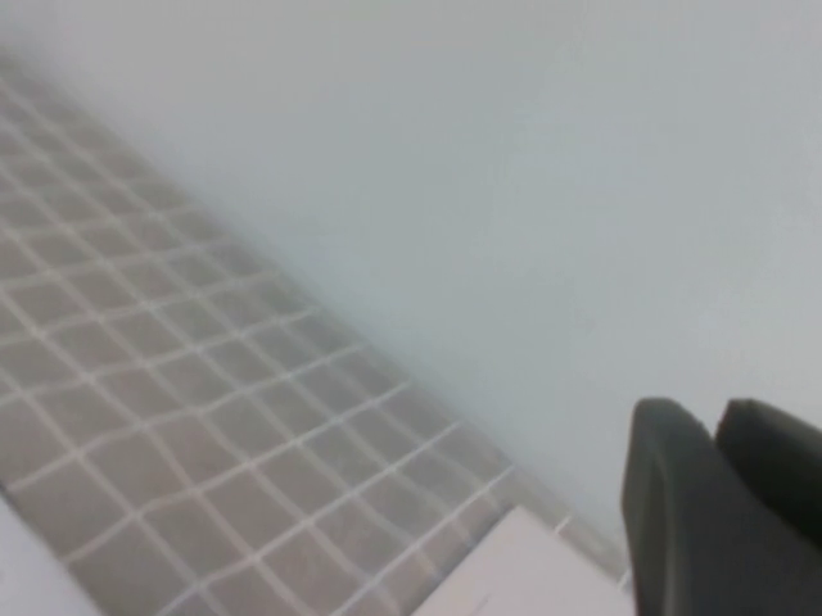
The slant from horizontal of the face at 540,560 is 3°.
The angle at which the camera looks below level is 28°.
